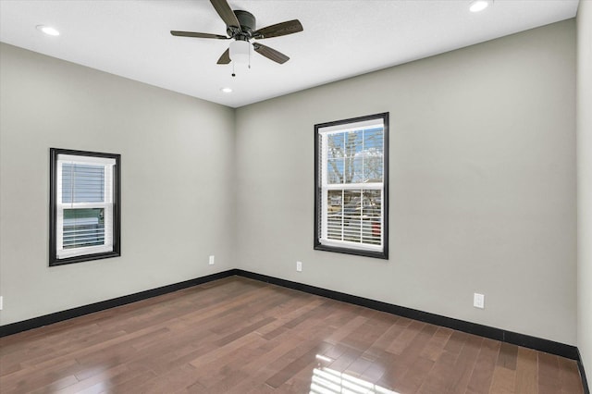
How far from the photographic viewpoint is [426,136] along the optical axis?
3.39m

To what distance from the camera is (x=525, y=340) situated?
111 inches

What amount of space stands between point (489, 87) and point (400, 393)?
276cm

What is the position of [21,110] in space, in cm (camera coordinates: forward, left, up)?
(318, 274, 86)

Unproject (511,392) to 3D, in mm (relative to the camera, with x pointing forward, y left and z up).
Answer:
(2201, -1483, -1349)

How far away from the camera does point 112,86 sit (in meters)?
3.86

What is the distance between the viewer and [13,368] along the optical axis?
8.21 feet

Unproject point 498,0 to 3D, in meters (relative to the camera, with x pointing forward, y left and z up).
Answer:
(2.40, -1.52, 1.48)

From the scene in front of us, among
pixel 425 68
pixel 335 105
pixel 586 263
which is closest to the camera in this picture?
pixel 586 263

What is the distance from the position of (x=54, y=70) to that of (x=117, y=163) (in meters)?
1.13

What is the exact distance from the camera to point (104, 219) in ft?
12.8

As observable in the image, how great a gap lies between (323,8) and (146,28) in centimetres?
154

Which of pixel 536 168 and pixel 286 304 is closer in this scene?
pixel 536 168

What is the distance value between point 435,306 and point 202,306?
8.79 ft

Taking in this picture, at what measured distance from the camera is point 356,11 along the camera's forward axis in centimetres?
254

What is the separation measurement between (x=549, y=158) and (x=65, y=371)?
4.30 meters

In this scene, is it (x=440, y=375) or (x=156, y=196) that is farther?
(x=156, y=196)

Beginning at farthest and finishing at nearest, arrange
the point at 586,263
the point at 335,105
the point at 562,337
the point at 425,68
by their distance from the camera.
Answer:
the point at 335,105 > the point at 425,68 > the point at 562,337 > the point at 586,263

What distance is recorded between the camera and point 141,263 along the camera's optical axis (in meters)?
4.14

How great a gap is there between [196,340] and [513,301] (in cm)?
293

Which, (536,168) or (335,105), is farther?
(335,105)

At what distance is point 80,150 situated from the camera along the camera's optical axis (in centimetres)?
359

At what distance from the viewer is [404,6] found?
2477 millimetres
